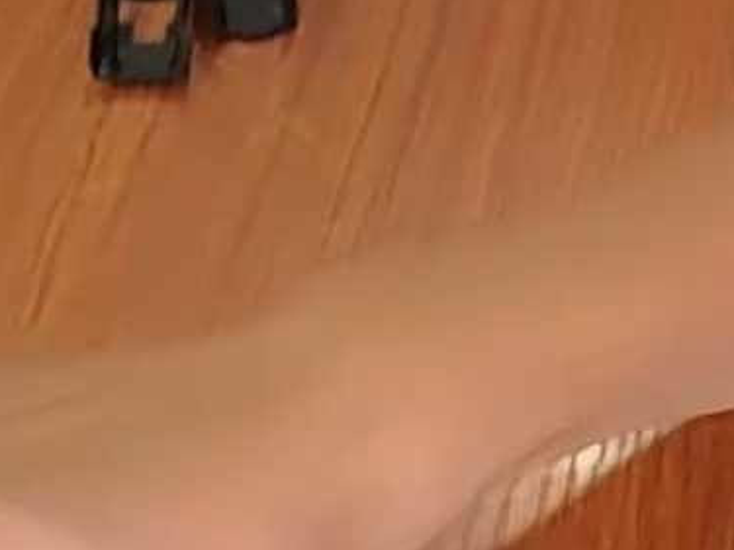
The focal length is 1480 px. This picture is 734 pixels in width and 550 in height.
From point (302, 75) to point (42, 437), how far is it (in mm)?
186

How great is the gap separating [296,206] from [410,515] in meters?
0.151

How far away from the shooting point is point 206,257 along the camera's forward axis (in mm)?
338

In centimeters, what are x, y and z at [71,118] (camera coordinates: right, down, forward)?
(-7.1, -3.8, 35.8)

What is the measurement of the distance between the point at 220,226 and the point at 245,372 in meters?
0.142

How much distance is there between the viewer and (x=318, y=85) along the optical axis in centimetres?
35.9

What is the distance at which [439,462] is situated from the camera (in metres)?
0.201

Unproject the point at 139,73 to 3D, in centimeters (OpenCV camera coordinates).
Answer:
(-5.5, -4.9, 36.1)

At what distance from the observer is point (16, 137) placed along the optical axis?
1.165 feet

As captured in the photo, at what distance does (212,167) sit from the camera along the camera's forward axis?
0.349 m

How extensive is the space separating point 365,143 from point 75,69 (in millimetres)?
75

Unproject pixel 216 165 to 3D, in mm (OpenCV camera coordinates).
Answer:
(-35, -26, 349)

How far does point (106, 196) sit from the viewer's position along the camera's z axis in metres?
0.345

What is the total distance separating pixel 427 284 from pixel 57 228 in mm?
143

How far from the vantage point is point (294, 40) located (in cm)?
36.8

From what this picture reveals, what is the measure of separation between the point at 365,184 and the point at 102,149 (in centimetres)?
6.4

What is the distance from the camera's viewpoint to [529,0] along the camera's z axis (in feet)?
1.221

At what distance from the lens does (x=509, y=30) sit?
36.8 centimetres
